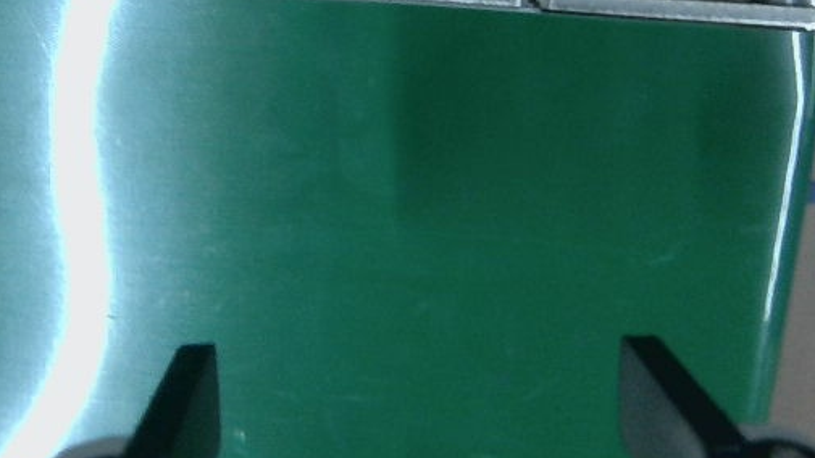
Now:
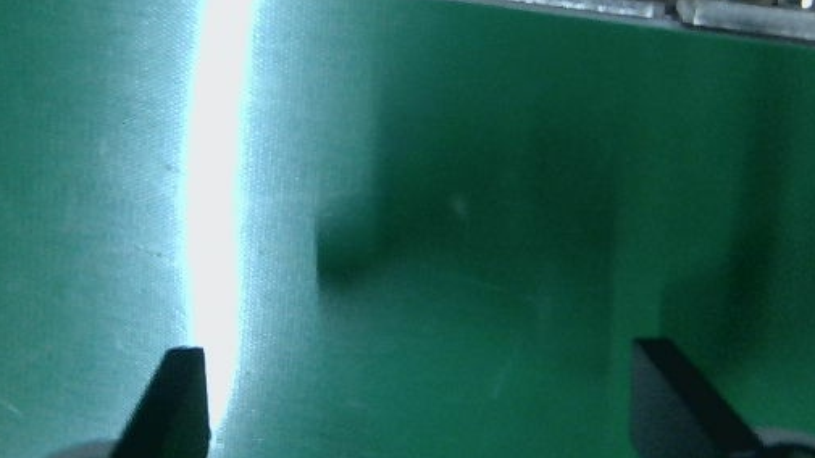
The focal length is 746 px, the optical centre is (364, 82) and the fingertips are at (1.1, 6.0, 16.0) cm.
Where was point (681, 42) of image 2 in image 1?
[542, 23]
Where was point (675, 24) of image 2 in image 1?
[536, 10]
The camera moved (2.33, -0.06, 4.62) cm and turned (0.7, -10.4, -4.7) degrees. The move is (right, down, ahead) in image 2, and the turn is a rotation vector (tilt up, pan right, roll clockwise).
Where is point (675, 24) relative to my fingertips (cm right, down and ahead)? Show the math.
In image 1: (536, 10)
Lens distortion: small, but the shift is too small to rely on once the turn is undone
Depth ≈ 14.2 cm
Right of the camera = (x − centre x) × depth / focal length = (675 − 364) × 14.2 / 746 = 5.9 cm
Down from the camera = (y − centre y) × depth / focal length = (24 − 82) × 14.2 / 746 = -1.1 cm
Offset = (right, down, depth) − fingertips = (5.9, -1.1, 14.2) − (1.1, 6.0, 16.0) = (4.8, -7.1, -1.8) cm
If I closed now, would that point be between the fingertips? no
